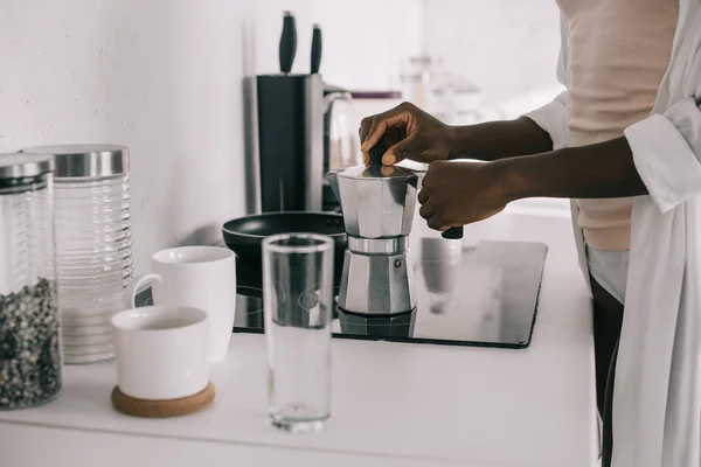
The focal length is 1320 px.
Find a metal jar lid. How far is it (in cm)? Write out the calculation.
Position in the image: (87, 160)
Opposite edges: (22, 151), (127, 164)
Size in pixels = sqrt((127 - 22)^2 + (164 - 151)^2) = 106 px
Real size ≈ 10.8 cm
Depth = focal length * real size / size in pixels = 1320 * 10.8 / 106 = 134.5 cm
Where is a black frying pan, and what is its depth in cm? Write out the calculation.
Position in the image: (275, 224)
Opposite edges: (228, 246), (345, 229)
Size in pixels = sqrt((345 - 228)^2 + (246 - 229)^2) = 118 px
Real size ≈ 16.6 cm
Depth = focal length * real size / size in pixels = 1320 * 16.6 / 118 = 185.7 cm
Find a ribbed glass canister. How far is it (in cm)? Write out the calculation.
Position in the image: (91, 245)
Opposite edges: (91, 145), (91, 362)
Size in pixels = 362 - 145 = 217 px
Real size ≈ 22.6 cm
Depth = focal length * real size / size in pixels = 1320 * 22.6 / 217 = 137.5 cm
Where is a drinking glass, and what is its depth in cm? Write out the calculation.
Position in the image: (298, 329)
Opposite edges: (296, 234), (298, 430)
Size in pixels = sqrt((298 - 296)^2 + (430 - 234)^2) = 196 px
Real size ≈ 18.0 cm
Depth = focal length * real size / size in pixels = 1320 * 18.0 / 196 = 121.2 cm
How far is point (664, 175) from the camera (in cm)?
146.0
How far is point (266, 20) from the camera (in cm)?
226.4
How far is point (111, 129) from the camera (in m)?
1.60
